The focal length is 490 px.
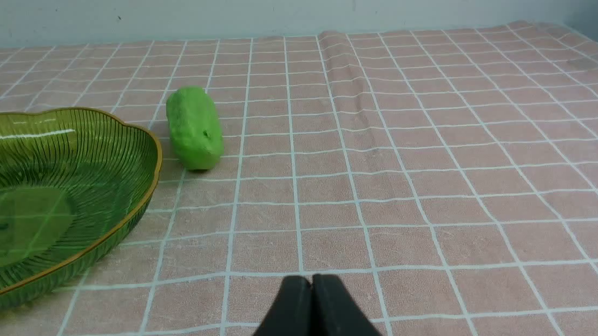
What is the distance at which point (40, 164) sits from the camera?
1.321ft

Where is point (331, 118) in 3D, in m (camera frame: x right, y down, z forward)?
(0.032, -0.050, 0.492)

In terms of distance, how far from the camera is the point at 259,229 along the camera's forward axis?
35.1 centimetres

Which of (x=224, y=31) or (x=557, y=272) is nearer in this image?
(x=557, y=272)

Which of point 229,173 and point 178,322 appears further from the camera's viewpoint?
point 229,173

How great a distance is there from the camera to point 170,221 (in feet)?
1.167

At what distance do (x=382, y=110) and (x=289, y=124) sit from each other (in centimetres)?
9.8

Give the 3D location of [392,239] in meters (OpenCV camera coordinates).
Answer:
(0.065, 0.050, 0.343)

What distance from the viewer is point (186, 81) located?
1.866 ft

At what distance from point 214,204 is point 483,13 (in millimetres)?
534

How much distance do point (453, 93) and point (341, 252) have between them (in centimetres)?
28.1

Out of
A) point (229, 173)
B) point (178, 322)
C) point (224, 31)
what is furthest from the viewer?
point (224, 31)

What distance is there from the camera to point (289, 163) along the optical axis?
42.1 cm

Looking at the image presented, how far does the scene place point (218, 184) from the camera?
0.395 m

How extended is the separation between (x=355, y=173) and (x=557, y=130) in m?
0.207

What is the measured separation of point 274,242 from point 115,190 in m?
0.135

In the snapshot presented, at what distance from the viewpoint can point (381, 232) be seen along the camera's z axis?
349 mm

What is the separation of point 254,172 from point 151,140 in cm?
8.7

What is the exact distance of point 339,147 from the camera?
446mm

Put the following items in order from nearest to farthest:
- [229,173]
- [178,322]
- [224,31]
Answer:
[178,322]
[229,173]
[224,31]

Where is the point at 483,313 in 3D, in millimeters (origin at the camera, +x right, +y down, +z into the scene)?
(37, 29, 98)

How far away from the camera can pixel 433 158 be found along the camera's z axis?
42.8 centimetres

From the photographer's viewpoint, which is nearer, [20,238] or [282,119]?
[20,238]
